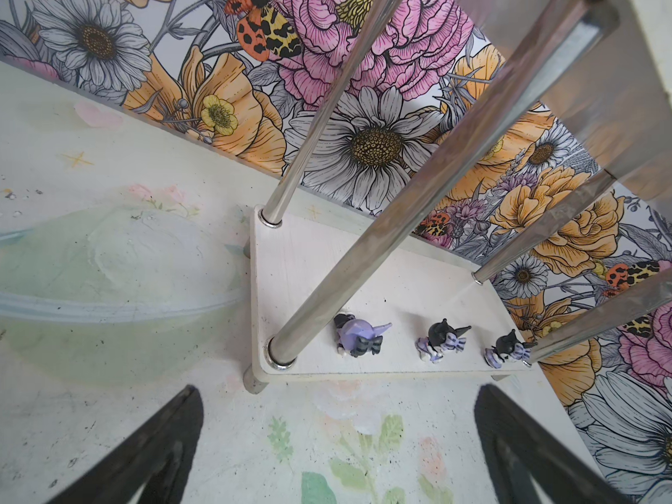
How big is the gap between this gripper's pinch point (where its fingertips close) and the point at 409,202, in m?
0.093

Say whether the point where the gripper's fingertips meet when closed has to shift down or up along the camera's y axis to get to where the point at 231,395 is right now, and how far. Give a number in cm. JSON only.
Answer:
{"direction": "down", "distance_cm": 7.8}

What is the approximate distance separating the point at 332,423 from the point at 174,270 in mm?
233

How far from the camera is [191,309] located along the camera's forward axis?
301mm

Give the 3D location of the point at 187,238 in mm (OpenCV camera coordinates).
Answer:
(-182, -16, 350)

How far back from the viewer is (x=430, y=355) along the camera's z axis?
0.347 metres

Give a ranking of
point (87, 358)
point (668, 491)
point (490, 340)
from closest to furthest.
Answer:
point (87, 358) < point (490, 340) < point (668, 491)

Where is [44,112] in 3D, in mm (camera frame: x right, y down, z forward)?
(-355, -159, 346)

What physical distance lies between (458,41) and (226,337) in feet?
1.753

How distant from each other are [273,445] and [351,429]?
0.303 feet

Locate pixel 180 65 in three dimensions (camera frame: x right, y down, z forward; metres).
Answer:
(-0.232, -0.262, 0.420)

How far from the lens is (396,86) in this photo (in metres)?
0.483

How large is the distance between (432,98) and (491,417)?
1.766 feet

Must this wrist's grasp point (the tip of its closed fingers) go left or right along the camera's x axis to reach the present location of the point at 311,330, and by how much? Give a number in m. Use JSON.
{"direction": "left", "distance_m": 0.019}

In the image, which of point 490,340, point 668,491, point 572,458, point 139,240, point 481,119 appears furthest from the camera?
point 668,491

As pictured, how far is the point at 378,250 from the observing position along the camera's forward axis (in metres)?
0.160

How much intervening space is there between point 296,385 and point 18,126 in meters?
0.410

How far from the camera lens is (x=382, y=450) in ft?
1.065

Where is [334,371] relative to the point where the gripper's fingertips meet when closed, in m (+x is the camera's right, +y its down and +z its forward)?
(-0.002, 0.058, 0.177)

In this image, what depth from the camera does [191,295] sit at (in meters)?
0.310

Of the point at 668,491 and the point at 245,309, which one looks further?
the point at 668,491

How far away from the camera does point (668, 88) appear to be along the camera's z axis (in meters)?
0.107

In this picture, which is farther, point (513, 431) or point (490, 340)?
point (490, 340)

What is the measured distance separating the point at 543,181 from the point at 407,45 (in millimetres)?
505

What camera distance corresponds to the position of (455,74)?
0.482 m

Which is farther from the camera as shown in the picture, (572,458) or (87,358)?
(87,358)

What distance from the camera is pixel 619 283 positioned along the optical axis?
643mm
